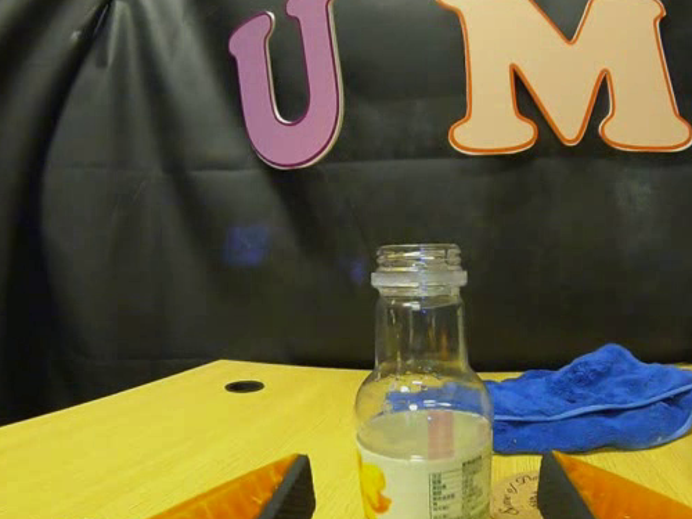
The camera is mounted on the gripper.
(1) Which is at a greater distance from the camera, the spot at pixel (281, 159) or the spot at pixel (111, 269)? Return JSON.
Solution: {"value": "spot at pixel (111, 269)"}
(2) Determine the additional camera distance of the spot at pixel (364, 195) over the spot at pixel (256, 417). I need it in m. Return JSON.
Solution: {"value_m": 0.123}
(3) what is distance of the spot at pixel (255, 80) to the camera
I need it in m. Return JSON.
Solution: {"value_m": 0.638}
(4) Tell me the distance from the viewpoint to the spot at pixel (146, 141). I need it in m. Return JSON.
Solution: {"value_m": 0.711}
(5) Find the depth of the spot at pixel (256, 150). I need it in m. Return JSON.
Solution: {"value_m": 0.644}
